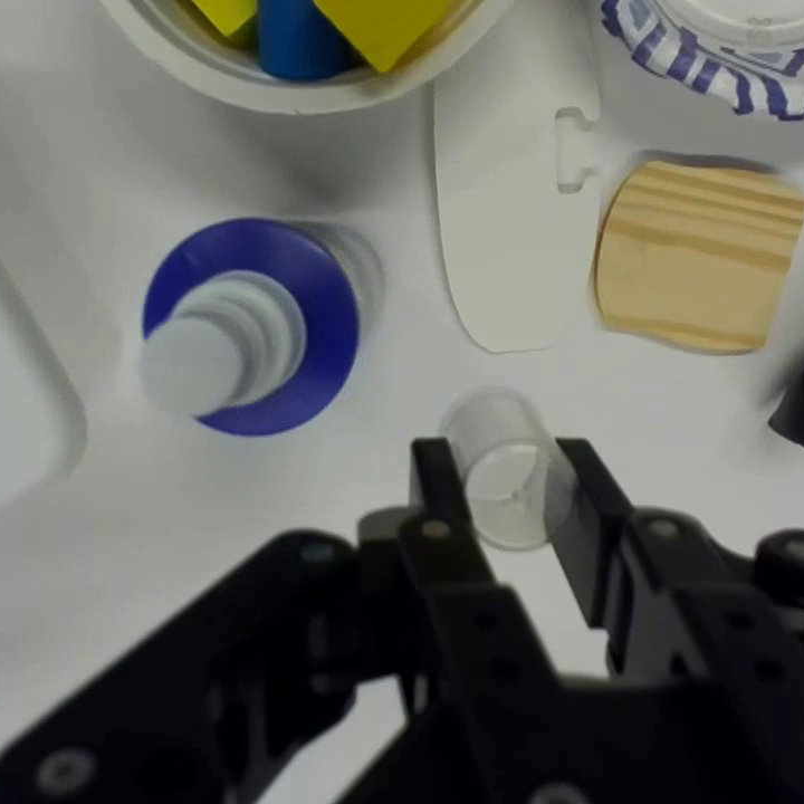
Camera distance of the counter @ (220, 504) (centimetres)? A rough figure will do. 35 centimetres or so.
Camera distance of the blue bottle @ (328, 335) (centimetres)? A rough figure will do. 19 centimetres or so.
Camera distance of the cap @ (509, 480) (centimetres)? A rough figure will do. 16 centimetres or so.
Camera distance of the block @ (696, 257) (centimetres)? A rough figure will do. 31 centimetres or so.
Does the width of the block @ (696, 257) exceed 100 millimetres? Nope
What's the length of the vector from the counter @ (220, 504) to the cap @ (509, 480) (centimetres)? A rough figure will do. 21 centimetres or so.
